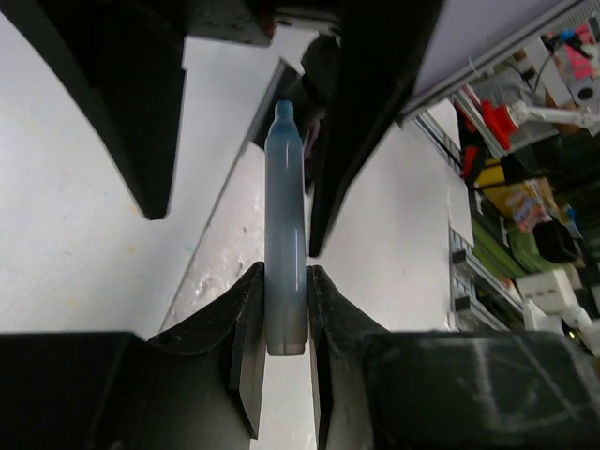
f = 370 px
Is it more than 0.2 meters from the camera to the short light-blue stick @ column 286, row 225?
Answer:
no
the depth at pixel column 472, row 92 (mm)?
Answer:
1336 millimeters
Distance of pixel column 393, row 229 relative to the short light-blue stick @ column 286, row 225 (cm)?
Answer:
56.5 centimeters
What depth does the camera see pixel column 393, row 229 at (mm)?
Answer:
661 millimeters
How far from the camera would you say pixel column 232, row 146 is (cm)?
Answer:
45.3 centimeters
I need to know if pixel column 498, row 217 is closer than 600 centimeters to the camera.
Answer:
yes
